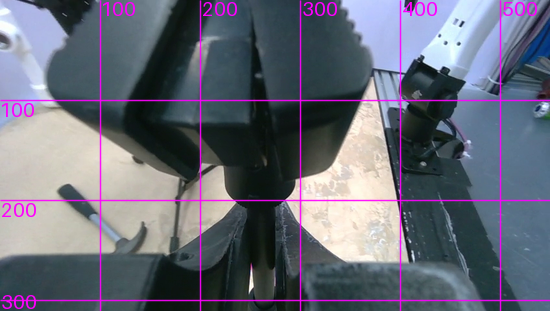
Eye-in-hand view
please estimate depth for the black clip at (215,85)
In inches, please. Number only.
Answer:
1.7
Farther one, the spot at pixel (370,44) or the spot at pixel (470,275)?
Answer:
spot at pixel (370,44)
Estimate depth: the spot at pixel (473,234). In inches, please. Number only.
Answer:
15.2
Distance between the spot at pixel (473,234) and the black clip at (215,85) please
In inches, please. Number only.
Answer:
18.1
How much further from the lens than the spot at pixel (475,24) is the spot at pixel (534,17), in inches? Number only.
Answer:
8.2
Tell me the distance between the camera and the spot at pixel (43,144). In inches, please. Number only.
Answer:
18.6
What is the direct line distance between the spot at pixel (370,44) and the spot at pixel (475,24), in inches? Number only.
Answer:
14.3
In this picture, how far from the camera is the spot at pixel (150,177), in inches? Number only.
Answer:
17.1
